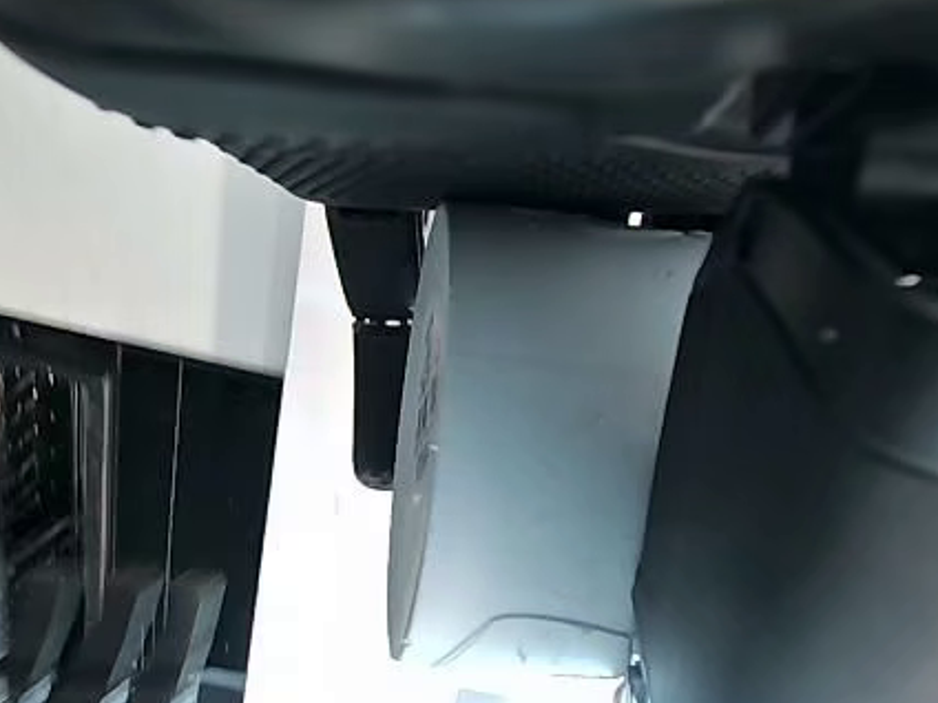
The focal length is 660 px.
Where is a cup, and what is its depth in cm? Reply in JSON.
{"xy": [534, 443], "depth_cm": 7.0}
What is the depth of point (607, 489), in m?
0.071
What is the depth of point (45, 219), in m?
0.355
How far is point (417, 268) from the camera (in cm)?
12.2
